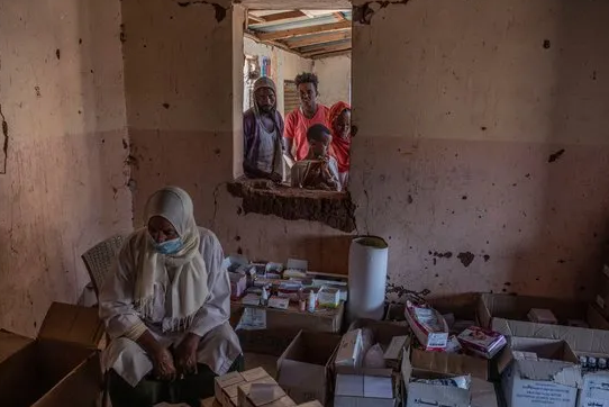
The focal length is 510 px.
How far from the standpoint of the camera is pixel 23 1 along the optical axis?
7.39 feet

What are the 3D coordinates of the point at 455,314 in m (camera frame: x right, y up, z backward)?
(0.88, -0.64, -3.00)

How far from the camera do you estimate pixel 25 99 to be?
230cm

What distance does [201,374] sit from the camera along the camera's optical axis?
196cm

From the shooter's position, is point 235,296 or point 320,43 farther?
point 320,43

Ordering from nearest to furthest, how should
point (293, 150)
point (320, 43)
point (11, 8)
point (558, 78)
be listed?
point (11, 8) < point (558, 78) < point (293, 150) < point (320, 43)

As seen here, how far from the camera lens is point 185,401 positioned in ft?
6.55

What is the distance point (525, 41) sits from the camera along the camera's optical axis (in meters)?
2.62

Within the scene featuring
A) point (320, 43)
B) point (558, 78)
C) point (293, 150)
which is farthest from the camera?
point (320, 43)

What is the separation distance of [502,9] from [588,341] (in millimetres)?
1701

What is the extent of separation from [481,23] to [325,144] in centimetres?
139

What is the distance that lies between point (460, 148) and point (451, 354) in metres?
1.09

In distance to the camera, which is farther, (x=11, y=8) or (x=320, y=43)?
(x=320, y=43)

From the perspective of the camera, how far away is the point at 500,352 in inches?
99.4

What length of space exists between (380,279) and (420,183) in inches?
22.8

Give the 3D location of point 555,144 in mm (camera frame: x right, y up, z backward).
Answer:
(1315, 309, -2693)

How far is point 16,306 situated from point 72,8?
4.91 ft

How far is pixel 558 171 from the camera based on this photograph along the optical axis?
2.72m

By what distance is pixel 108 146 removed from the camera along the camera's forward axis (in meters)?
3.00

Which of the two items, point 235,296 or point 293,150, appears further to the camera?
point 293,150

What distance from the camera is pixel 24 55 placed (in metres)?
2.28

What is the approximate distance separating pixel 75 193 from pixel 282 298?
4.07 feet

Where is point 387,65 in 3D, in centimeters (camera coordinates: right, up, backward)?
(45, 75, -279)
